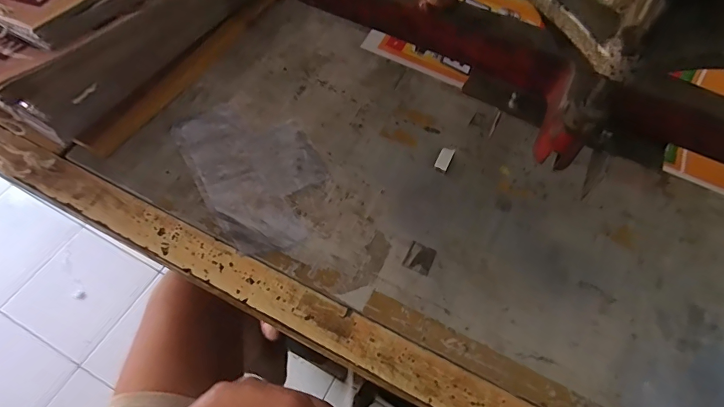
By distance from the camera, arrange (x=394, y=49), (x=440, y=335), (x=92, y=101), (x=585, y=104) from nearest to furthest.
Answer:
(x=585, y=104), (x=440, y=335), (x=92, y=101), (x=394, y=49)

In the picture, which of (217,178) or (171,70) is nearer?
(217,178)

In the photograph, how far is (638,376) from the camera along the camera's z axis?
311 mm

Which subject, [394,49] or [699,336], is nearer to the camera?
[699,336]

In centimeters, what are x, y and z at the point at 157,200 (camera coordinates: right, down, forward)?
(-17.9, -0.3, 36.6)

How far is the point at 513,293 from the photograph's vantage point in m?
0.344

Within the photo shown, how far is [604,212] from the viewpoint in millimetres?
390

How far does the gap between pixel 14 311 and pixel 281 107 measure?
4.226 feet

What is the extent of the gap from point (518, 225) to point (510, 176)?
51 mm

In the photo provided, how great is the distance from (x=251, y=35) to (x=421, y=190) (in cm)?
27.3

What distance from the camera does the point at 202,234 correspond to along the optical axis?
0.352 metres

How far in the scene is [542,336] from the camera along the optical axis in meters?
0.325

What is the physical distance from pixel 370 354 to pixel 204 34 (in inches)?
14.63

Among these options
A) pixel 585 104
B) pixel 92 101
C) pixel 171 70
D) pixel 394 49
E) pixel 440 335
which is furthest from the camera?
pixel 394 49

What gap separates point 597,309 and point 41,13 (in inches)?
19.74

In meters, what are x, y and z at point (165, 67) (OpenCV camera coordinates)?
(-0.200, -0.138, 0.425)

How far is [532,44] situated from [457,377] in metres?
0.249

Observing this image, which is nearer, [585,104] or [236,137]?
[585,104]

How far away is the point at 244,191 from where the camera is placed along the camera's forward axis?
1.211 ft

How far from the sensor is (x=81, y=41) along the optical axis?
1.141 ft

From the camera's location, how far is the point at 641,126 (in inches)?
11.99

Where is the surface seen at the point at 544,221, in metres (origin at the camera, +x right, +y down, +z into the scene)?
(0.168, 0.016, 0.384)

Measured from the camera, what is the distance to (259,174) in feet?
1.255
